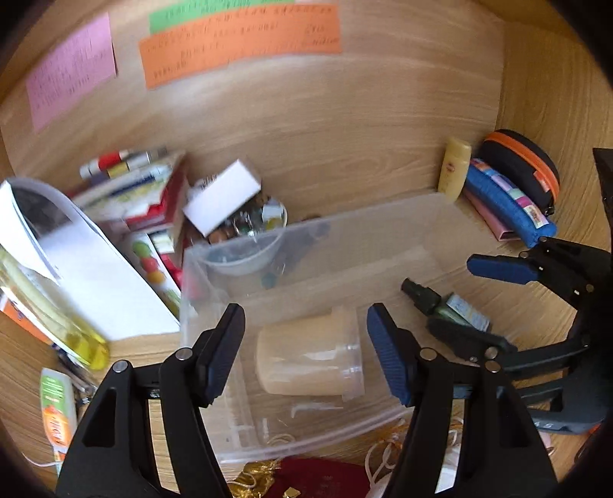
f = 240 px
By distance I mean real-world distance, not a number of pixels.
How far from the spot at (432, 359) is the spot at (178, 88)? around 11.1 inches
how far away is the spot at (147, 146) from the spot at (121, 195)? around 3.7 inches
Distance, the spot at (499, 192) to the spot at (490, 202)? around 0.8 inches
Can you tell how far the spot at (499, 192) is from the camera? around 9.6 inches
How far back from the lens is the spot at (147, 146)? around 7.7 inches
